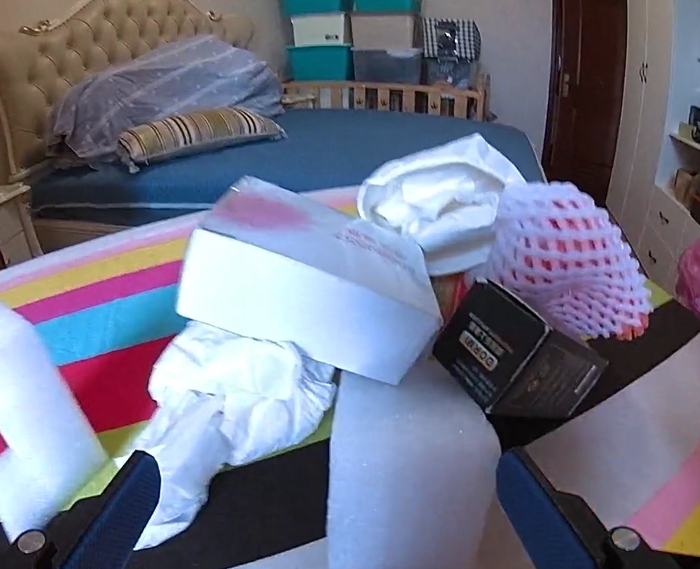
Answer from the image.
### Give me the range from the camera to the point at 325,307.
about 13.1 centimetres

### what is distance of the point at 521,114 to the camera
about 353.1 centimetres

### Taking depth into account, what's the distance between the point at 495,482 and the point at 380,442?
about 3.8 centimetres

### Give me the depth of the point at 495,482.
about 10.6 centimetres

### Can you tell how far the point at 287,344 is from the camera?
about 13.6 centimetres

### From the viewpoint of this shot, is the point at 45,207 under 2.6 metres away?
yes

